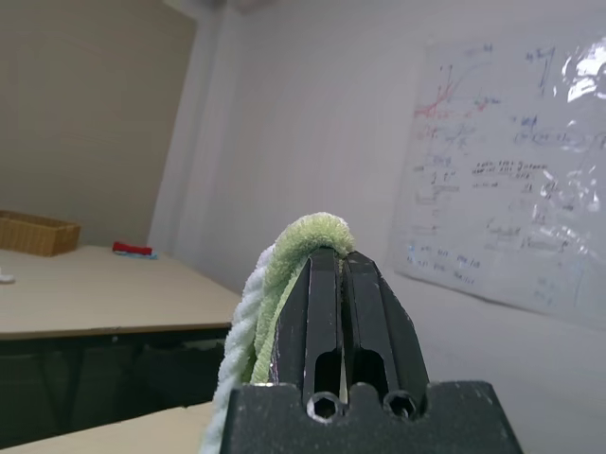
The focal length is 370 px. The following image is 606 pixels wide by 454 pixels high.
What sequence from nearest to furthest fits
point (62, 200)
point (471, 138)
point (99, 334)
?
1. point (99, 334)
2. point (471, 138)
3. point (62, 200)

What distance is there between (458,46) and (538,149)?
0.533 metres

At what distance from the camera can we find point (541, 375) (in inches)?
44.20

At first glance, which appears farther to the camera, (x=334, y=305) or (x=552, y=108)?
(x=552, y=108)

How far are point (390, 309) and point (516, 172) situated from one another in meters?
1.377

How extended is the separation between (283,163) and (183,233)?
0.803 meters

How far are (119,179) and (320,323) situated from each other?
2.262 m

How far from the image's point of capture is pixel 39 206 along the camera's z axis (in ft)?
5.986

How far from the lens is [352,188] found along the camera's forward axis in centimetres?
166.2

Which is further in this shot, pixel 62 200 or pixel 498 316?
pixel 62 200

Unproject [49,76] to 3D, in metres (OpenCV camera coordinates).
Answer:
(-1.211, -0.748, 1.779)

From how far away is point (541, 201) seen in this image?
1192 mm

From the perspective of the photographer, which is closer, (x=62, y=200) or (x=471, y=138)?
(x=471, y=138)

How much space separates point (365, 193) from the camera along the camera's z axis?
161.6 centimetres

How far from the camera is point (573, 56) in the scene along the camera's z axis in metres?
1.193

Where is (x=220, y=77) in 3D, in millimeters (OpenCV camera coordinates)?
(-487, -941, 2276)

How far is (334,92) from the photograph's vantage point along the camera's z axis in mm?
1808

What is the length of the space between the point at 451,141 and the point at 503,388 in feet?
2.877

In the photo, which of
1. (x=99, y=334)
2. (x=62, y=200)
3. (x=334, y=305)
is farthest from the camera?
(x=62, y=200)

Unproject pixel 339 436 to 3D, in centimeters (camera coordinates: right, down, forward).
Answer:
(0.6, 3.2, 5.7)

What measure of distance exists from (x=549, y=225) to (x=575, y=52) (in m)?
0.571

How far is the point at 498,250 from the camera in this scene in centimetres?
124.9

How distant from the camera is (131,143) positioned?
2103 mm
